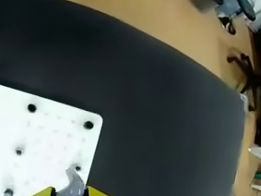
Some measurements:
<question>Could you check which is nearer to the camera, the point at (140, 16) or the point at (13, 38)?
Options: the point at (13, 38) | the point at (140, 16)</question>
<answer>the point at (13, 38)</answer>
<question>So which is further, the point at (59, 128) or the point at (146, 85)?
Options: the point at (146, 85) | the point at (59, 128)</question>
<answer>the point at (146, 85)</answer>
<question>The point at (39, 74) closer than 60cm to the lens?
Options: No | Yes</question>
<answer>Yes</answer>
